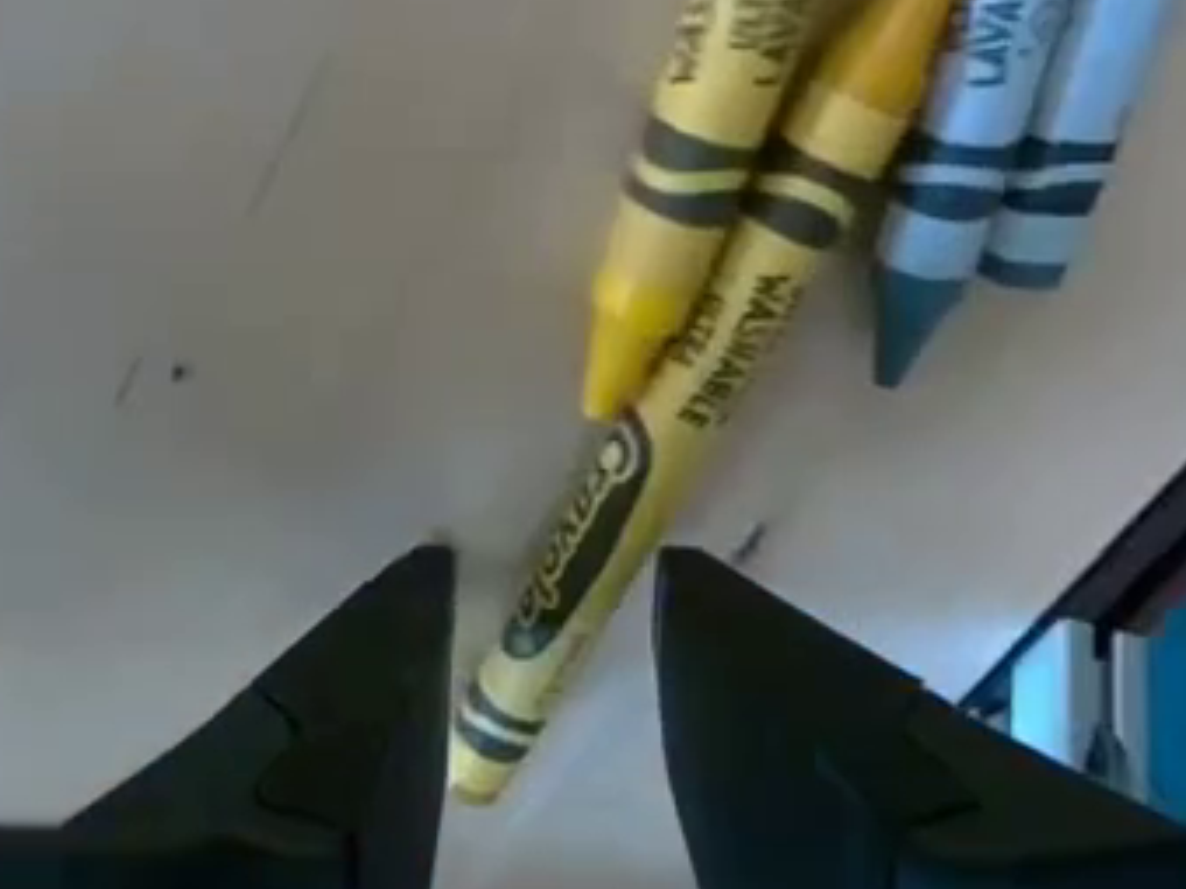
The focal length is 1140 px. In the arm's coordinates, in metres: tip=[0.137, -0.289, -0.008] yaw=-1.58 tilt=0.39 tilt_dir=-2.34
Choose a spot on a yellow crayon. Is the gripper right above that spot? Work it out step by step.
Yellow crayon: at (837, 138)
Where the gripper would land: (552, 586)
Gap right in the picture ≈ 0.022 m
Gap up in the picture ≈ 0.045 m
Picture right, in the arm's axes = (cos(yaw), sin(yaw)) = (cos(-1.58), sin(-1.58)) = (-0.009, -1.000)
Picture up, in the arm's axes = (-sin(yaw), cos(yaw)) = (1.000, -0.009)
Move = gap right × picture right + gap up × picture up = 0.022 × (-0.009, -1.000) + 0.045 × (1.000, -0.009) = (0.045, -0.022) m
New position = tip + move = (0.137, -0.289) + (0.045, -0.022) = (0.182, -0.311) m
Length of the move = √(0.045² + (-0.022)²) = 0.050 m
Lined up (within 0.02 m)? 0.050 ≥ 0.02, so no
